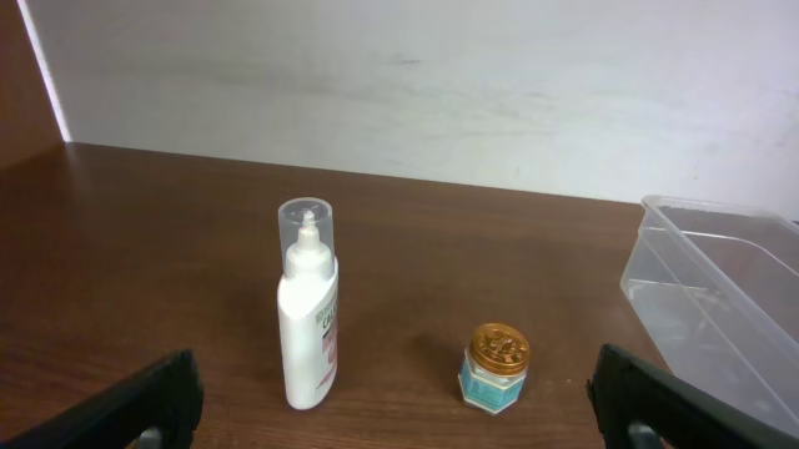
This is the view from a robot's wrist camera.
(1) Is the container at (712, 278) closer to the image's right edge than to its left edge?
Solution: Yes.
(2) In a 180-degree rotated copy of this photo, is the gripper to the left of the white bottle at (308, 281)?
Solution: Yes.
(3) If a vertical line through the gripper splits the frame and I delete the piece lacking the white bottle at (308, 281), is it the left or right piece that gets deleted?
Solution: Right.
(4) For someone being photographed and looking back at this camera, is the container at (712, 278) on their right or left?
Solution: Left.
